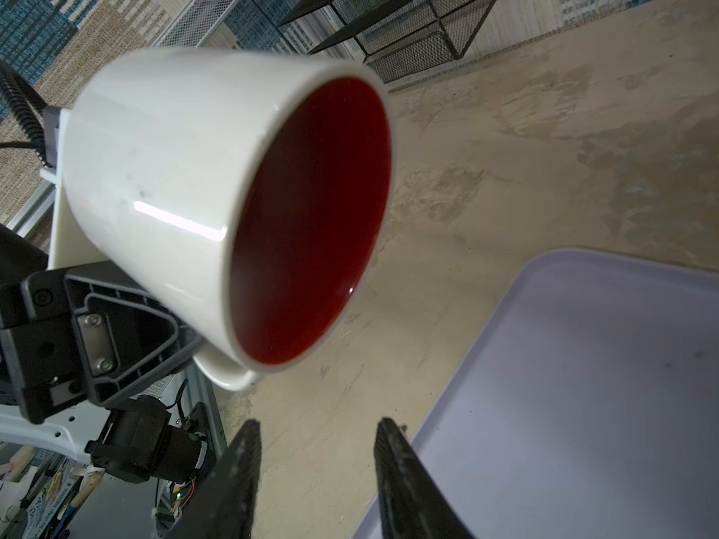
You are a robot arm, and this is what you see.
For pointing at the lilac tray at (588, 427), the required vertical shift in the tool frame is down.
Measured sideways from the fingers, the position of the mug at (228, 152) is 17 mm to the left.
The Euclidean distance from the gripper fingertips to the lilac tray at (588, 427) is 205 mm.
